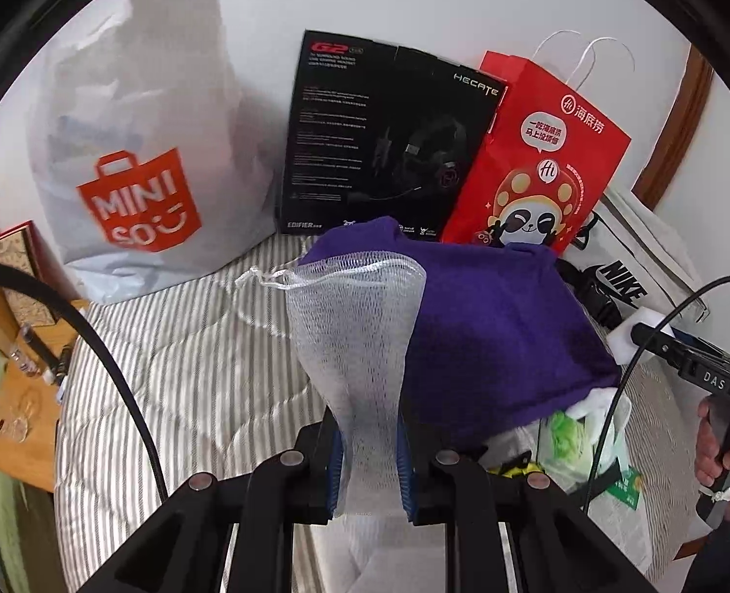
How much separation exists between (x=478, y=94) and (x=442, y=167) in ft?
0.322

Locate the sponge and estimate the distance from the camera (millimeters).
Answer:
(620, 339), 187 millimeters

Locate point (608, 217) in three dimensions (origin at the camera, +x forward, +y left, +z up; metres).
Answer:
(0.351, -0.390, 0.139)

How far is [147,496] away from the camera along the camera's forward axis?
13.7 cm

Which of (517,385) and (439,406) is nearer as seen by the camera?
(439,406)

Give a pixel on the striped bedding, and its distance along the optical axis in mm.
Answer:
[201, 375], 214 mm

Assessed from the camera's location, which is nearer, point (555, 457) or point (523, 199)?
point (555, 457)

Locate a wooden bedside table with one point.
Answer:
(21,391)

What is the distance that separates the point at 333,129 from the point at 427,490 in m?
0.292

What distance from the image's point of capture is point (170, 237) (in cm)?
20.5

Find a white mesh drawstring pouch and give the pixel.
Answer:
(357, 327)

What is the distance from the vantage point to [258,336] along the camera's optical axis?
0.250m

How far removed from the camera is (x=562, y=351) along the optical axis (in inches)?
12.10

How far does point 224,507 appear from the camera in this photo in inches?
2.35

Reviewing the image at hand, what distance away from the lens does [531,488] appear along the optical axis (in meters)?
0.059

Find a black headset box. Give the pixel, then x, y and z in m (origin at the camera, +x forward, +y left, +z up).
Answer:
(386,138), at (0.275, -0.021, 0.162)

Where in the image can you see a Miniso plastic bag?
(128, 181)

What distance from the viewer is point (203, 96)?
0.458 ft

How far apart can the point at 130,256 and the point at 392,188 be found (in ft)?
0.915

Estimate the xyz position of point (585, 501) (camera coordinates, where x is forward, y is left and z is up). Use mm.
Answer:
(177, -217, -192)

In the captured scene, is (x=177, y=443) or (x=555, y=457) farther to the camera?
(x=555, y=457)

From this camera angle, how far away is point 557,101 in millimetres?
236

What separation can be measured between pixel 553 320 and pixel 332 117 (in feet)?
1.173
